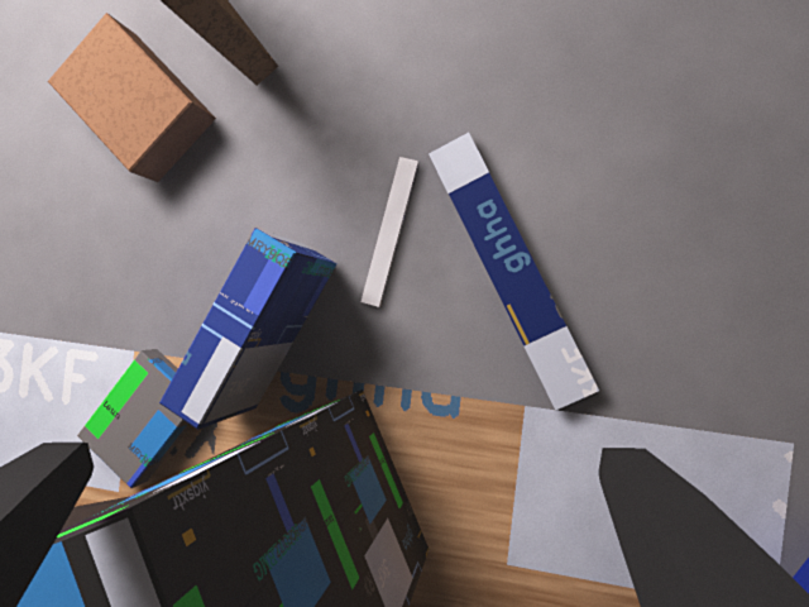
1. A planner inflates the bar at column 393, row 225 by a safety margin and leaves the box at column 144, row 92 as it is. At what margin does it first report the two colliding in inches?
3.8 in
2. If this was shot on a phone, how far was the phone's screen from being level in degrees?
10°
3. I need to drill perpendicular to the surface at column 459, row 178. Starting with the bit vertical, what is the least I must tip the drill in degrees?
0°
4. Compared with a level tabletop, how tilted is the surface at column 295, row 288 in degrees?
90°
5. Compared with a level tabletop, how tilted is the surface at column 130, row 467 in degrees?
0°
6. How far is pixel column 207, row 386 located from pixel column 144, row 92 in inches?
5.6 in
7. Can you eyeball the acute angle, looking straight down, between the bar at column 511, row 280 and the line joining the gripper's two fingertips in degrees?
64°
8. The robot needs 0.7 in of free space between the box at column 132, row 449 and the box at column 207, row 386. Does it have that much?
no
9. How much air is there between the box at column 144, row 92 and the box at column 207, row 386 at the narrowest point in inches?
3.0 in
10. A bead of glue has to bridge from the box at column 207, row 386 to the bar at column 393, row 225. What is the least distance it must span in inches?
0.7 in
